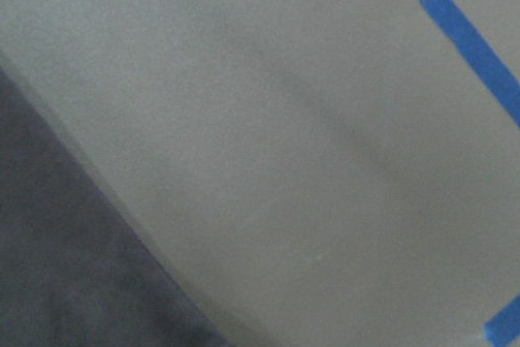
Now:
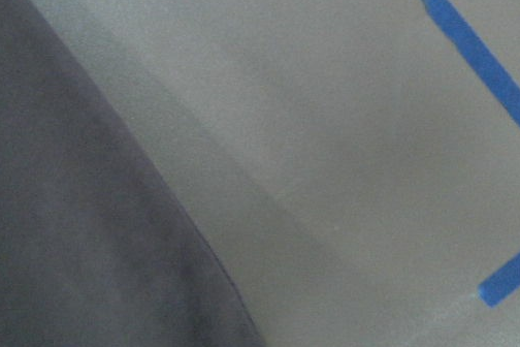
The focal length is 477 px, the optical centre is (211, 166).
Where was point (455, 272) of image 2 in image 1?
[458, 309]
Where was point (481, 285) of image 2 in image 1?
[487, 324]
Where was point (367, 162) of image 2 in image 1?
[355, 179]
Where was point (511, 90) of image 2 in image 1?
[517, 96]
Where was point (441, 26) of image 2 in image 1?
[437, 21]
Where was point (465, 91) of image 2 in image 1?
[466, 97]
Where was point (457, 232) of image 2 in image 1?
[459, 262]
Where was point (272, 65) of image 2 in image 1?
[243, 64]
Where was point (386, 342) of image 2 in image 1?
out of view
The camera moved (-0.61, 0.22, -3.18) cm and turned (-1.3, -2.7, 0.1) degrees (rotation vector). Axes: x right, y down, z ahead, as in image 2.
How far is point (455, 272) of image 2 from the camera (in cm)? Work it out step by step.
Match in image 1: (458, 309)
Lens distortion: small
Without the rotation = (458, 309) rotated by (1.3, 2.7, -0.1) degrees = (486, 300)
Disparity in x = 486 − 455 = 31 px
Pixels from centre = 486 − 211 = 275 px
Depth = (focal length × move right − pixels from centre × move ahead) ÷ disparity = (477 × (-0.61) − 275 × (-3.18)) ÷ 31 = (-290.97 − (-874.5)) ÷ 31 = 583.53 ÷ 31 = 18.8 cm
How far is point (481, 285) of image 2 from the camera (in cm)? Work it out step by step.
Match in image 1: (487, 324)
Lens distortion: small
Without the rotation = (487, 324) rotated by (1.3, 2.7, -0.1) degrees = (516, 316)
Disparity in x = 516 − 481 = 35 px
Pixels from centre = 516 − 211 = 305 px
Depth = (focal length × move right − pixels from centre × move ahead) ÷ disparity = (477 × (-0.61) − 305 × (-3.18)) ÷ 35 = (-290.97 − (-969.9)) ÷ 35 = 678.93 ÷ 35 = 19.4 cm
